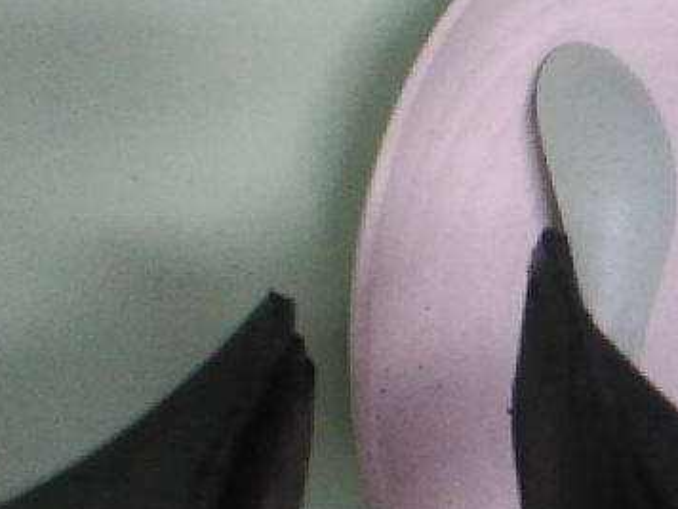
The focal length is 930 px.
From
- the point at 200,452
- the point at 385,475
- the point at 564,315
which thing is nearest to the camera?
the point at 200,452

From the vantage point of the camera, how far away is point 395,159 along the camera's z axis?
6.38 inches

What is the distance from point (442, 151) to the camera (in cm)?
18.6

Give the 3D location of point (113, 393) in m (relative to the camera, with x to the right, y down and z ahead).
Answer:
(-0.038, 0.023, 0.170)

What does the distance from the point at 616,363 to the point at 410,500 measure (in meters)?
0.075

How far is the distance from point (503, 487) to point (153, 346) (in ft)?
0.252

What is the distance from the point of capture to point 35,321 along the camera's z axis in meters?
0.167

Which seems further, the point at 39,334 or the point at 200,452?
the point at 39,334

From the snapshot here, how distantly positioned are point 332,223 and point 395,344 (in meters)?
0.029

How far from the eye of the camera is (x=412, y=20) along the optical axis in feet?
0.664

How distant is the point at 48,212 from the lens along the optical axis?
0.169m

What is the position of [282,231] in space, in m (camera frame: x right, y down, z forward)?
(-0.011, -0.005, 0.185)

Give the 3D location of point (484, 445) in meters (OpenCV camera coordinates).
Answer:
(0.030, 0.039, 0.194)

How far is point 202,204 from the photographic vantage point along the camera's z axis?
0.180 m

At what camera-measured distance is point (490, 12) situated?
0.181 metres

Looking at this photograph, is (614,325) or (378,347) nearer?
(378,347)

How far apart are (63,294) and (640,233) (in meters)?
0.117

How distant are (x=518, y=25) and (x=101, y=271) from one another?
3.82 inches

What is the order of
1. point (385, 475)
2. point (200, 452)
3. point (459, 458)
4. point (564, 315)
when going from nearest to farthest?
point (200, 452) → point (564, 315) → point (385, 475) → point (459, 458)

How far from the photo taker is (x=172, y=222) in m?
0.177

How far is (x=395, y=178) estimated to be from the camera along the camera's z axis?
16.5cm

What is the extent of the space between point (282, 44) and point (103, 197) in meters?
0.047

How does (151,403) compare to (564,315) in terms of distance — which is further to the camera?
(151,403)
